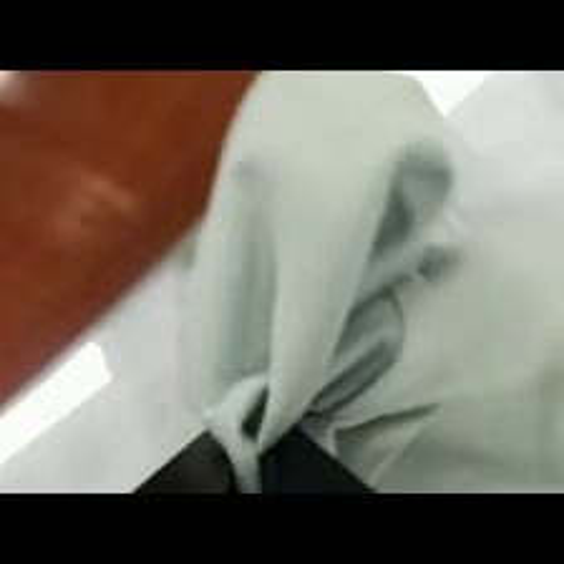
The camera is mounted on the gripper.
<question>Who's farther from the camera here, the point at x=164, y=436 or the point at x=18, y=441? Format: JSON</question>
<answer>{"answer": "point at x=18, y=441"}</answer>
